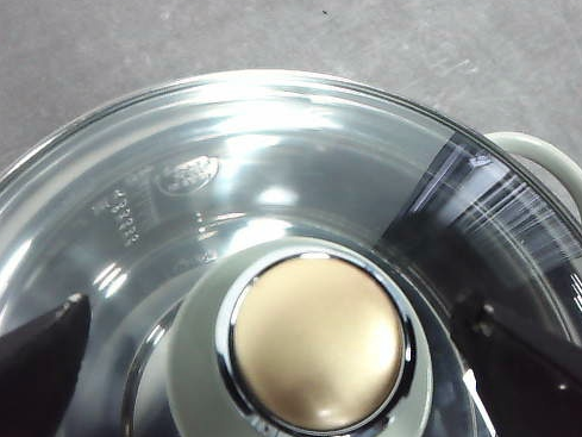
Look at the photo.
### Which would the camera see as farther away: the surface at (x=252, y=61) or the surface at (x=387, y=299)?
The surface at (x=252, y=61).

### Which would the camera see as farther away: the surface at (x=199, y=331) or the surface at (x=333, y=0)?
The surface at (x=333, y=0).

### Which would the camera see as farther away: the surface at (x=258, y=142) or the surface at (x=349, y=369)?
The surface at (x=258, y=142).

